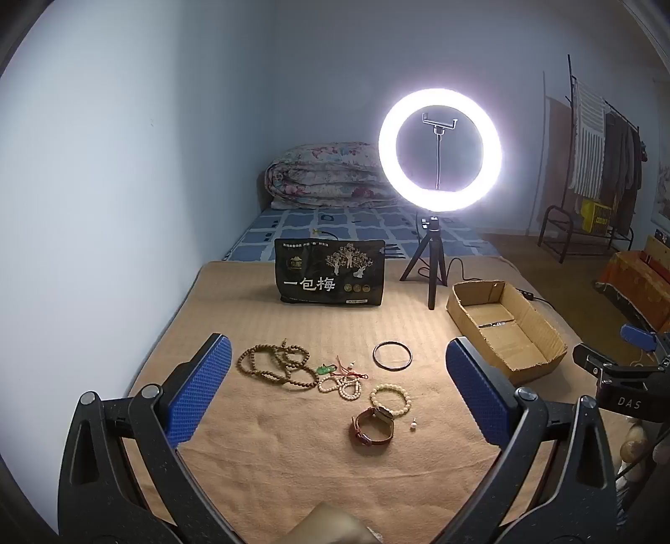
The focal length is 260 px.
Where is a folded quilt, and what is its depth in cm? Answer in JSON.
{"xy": [327, 176], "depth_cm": 123.1}
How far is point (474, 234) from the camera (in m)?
1.011
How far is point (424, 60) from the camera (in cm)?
128.6
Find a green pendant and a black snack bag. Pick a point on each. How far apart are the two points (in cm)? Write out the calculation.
Green pendant: at (325, 369), depth ≈ 41.4 cm
Black snack bag: at (330, 272), depth ≈ 55.9 cm
Gap in the image plane ≈ 16.2 cm
Depth gap = 55.9 - 41.4 = 14.5 cm
Distance = √(gap in the image plane² + depth gap²) = √(16.2² + 14.5²) = 21.7 cm
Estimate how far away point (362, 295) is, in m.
0.563
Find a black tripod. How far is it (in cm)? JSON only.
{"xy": [431, 268], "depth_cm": 56.5}
